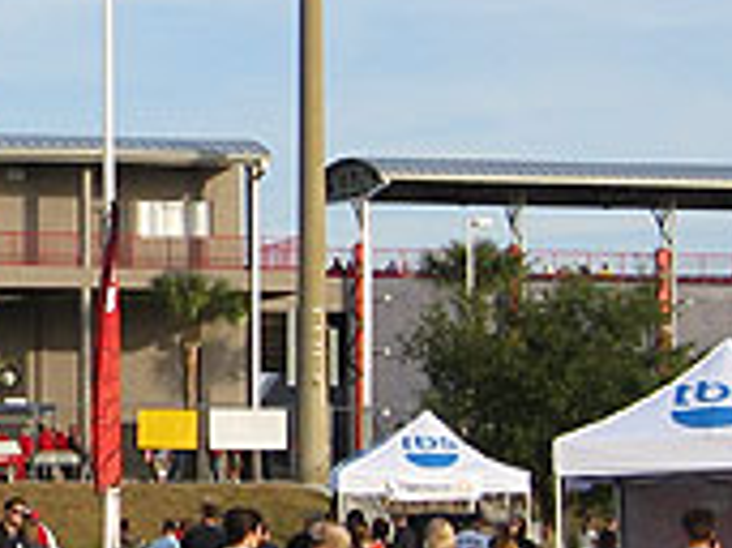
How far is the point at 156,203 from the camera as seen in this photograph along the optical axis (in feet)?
217

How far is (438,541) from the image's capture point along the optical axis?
18.0 m

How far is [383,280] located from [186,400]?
6.77m

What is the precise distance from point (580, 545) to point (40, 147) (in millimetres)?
19020

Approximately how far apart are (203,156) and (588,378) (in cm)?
1870

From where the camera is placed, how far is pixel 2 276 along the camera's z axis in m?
62.5

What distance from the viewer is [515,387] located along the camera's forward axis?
50.1 m

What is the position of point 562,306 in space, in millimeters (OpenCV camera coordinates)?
(3557, 601, 50998)

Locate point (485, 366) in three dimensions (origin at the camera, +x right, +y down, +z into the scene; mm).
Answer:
(2141, 1688, 50279)

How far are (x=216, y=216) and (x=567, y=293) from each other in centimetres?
1689

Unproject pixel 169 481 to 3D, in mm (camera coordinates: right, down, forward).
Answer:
(-4146, 4412, 57330)

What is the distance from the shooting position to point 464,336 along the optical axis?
51.0 metres

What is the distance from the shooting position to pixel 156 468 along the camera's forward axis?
59978mm

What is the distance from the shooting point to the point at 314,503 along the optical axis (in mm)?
53938

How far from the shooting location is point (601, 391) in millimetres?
49505

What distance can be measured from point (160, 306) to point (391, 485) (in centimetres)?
3535

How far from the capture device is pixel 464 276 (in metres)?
67.3
